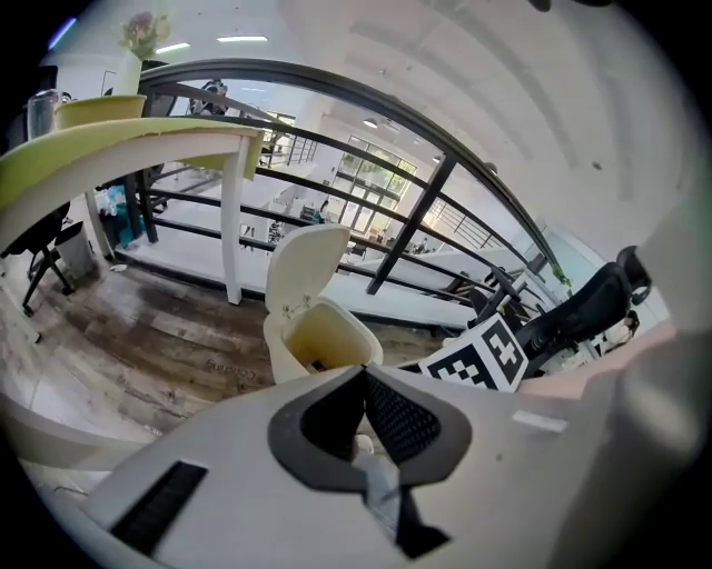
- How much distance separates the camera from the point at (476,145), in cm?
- 357.0 cm
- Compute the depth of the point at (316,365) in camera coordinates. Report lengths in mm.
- 640 mm
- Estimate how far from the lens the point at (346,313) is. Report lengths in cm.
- 46.0 cm
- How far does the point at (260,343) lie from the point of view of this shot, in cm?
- 65.4 cm
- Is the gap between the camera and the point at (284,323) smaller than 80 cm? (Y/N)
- Y
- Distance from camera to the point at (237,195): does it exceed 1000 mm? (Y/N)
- N
